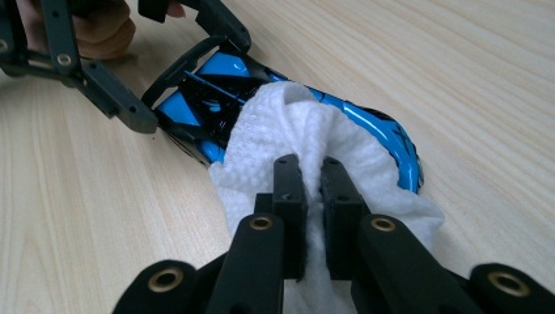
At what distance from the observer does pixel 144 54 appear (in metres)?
0.242

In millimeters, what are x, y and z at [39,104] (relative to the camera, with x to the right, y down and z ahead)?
(-201, -45, 239)

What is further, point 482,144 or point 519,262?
point 482,144

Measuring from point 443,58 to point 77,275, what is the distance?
23.7 cm

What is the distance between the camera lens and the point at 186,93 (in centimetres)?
16.0

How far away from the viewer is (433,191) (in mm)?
129

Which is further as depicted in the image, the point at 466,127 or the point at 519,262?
the point at 466,127

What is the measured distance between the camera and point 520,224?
4.53 inches

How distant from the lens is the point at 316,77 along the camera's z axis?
0.183m

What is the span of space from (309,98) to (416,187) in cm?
5.5

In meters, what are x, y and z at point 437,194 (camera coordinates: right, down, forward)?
(0.073, 0.017, 0.129)

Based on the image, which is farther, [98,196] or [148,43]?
[148,43]

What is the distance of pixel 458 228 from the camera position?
119 mm

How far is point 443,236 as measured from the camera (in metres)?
0.119

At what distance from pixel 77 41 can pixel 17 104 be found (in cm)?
11.1

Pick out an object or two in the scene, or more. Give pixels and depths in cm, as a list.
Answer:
- soft white wipe [287, 141]: 10.1 cm

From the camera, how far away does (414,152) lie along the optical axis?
11.0 cm

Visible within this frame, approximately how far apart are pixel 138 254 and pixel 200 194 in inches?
1.72
